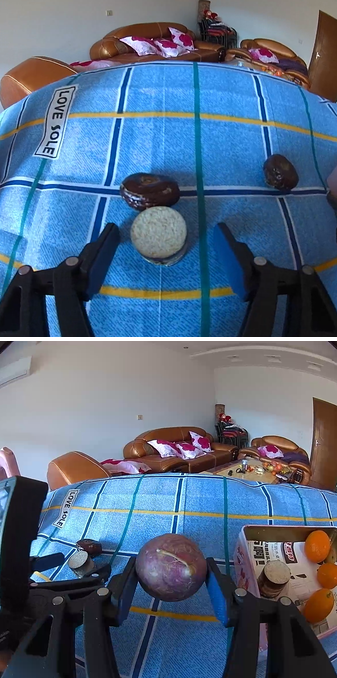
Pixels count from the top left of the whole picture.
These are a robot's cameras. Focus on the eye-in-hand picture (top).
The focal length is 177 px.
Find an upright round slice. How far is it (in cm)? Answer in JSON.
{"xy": [159, 233], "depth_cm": 9.4}
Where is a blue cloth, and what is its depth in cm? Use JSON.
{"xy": [228, 145], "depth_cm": 16.2}
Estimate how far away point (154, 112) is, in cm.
16.8
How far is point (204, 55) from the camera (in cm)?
203.2
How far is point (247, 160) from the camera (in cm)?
15.8
